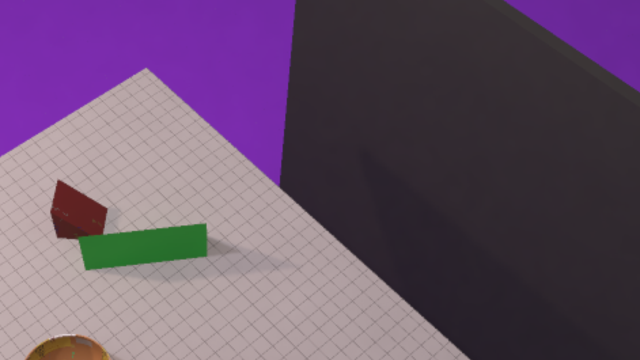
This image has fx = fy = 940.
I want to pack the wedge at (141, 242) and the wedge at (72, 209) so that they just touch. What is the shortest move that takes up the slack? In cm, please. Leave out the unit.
0.7
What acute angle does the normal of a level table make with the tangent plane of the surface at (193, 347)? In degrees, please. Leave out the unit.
90
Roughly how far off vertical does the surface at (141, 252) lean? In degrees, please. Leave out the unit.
0
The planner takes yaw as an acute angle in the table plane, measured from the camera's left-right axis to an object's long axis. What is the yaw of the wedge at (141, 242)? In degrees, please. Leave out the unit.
11
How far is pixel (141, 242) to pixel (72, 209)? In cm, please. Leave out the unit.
10.7
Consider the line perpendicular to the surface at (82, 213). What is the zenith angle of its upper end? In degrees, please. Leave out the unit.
46
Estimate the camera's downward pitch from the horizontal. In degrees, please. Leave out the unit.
53
